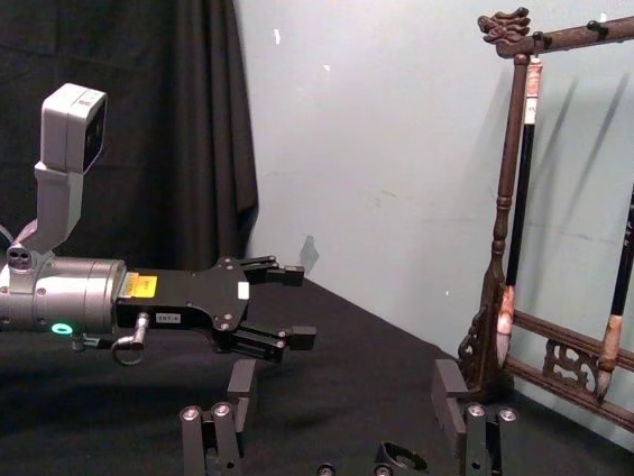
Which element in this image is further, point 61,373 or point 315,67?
point 315,67

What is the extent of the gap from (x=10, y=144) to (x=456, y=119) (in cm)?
74.6

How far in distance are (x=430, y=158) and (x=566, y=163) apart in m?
0.17

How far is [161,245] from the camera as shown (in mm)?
972

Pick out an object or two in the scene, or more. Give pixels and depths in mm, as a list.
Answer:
- black curtain (138,99): 884 mm

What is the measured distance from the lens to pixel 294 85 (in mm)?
808

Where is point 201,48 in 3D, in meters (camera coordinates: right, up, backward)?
(-0.235, 0.385, -0.896)

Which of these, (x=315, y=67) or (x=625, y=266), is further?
(x=315, y=67)

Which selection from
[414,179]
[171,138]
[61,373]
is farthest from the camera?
[171,138]

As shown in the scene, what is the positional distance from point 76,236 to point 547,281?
0.83 m

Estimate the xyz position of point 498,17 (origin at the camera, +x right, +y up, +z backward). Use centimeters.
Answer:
(15.7, 19.1, -37.5)

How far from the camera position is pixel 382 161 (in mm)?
625

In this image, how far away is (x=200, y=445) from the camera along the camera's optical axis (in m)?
0.13

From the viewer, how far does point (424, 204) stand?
562 mm

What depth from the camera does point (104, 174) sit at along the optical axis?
34.47 inches

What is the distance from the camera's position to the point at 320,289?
76.8 centimetres

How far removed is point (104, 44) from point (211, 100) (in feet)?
0.71

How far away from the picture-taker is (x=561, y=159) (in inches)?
15.77
